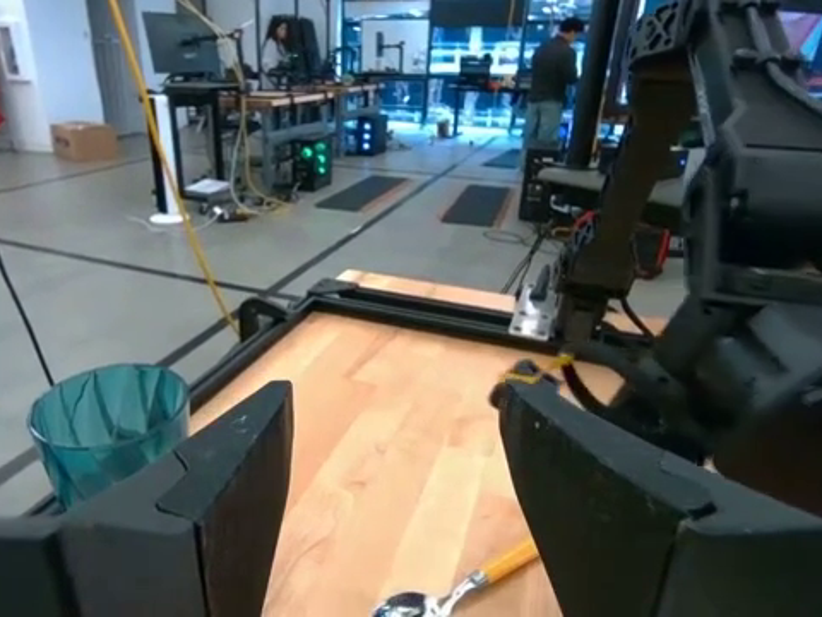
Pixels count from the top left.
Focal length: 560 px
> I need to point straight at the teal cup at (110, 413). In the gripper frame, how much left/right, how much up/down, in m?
You'd move 0.168 m left and 0.133 m down.
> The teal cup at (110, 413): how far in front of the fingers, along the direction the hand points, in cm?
Approx. 22.7 cm.
